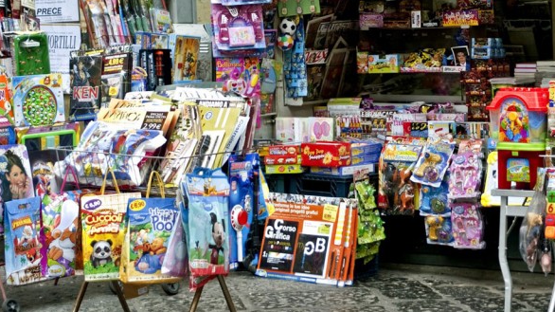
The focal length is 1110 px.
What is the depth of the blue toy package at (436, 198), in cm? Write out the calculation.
Opposite edges: (444, 180), (444, 214)
Physical span: about 24.2 cm
Span in pixels = 214 - 180 = 34 px
Depth = focal length * physical span / span in pixels = 1110 * 24.2 / 34 = 790.1 cm
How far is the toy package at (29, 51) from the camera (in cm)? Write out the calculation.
Opposite edges: (31, 31), (31, 75)
Physical span: about 31.7 cm
Span in pixels = 75 - 31 = 44 px
Depth = focal length * physical span / span in pixels = 1110 * 31.7 / 44 = 799.7 cm
